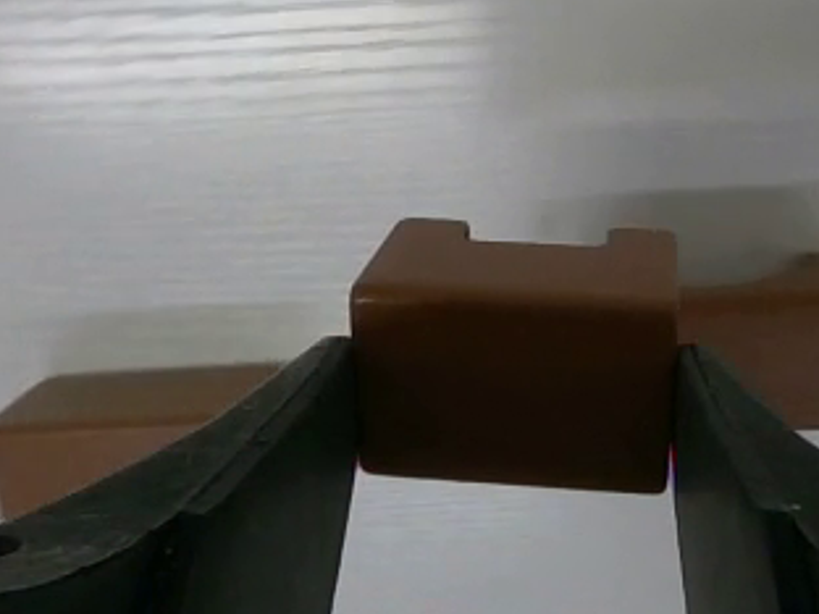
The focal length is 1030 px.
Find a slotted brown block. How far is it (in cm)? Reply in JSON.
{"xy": [515, 360], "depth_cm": 14.3}
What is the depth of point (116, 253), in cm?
23.8
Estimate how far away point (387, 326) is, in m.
0.14
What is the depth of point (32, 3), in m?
0.22
